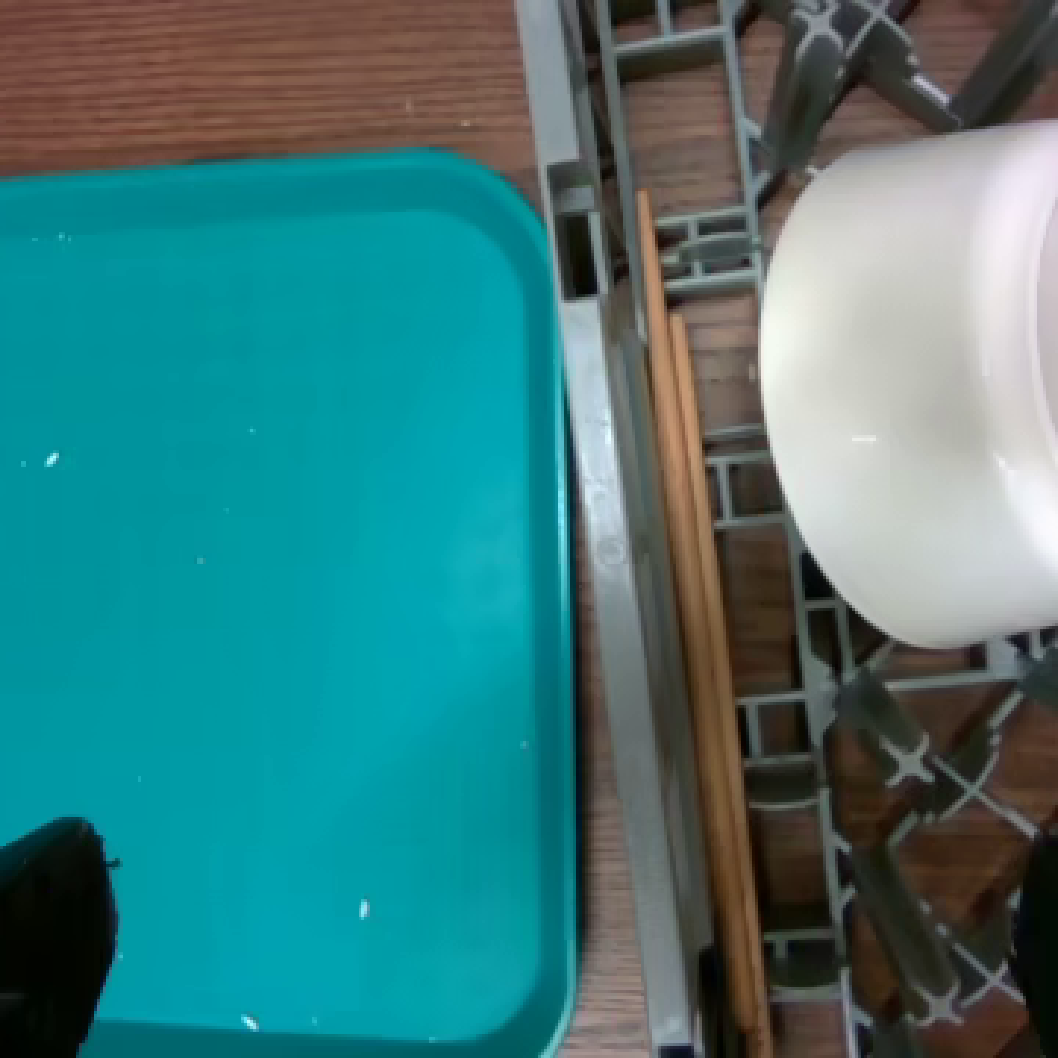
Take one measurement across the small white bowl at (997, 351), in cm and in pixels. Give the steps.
True size ≈ 9.7 cm
Opposite edges: (957, 137), (1041, 623)
Size in pixels = √((1041 - 957)² + (623 - 137)²) = 493 px
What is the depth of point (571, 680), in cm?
29.5
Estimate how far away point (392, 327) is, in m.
0.309
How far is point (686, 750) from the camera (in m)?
0.251
